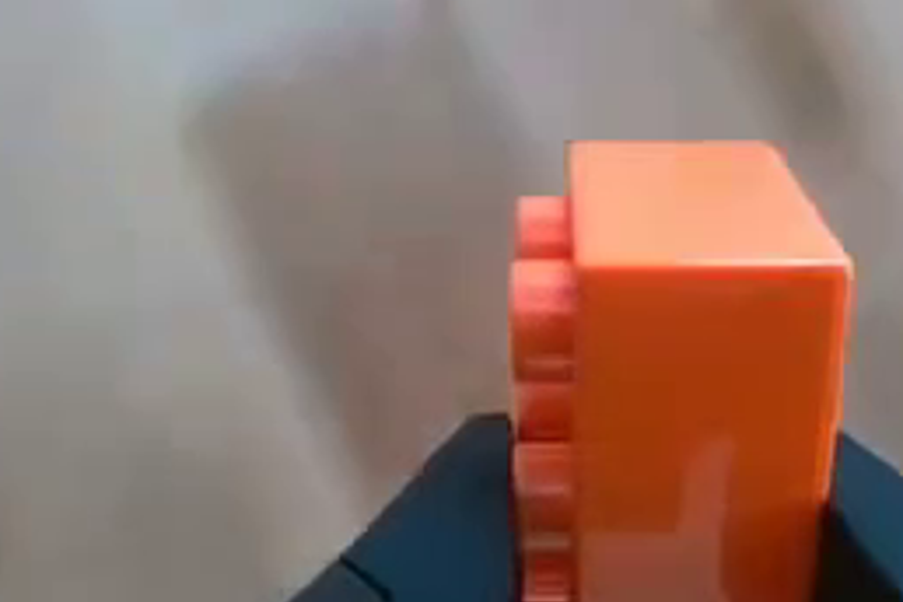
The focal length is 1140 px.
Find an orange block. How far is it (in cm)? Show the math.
Position in the image: (684, 302)
Endpoints: (526, 519), (817, 519)
Apparent size = 817 − 526 = 291 px
Actual size ≈ 2.1 cm
Depth = focal length × actual size / apparent size = 1140 × 2.1 / 291 = 8.2 cm
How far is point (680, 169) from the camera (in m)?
0.10
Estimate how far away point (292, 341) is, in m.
0.16
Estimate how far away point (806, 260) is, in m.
0.08
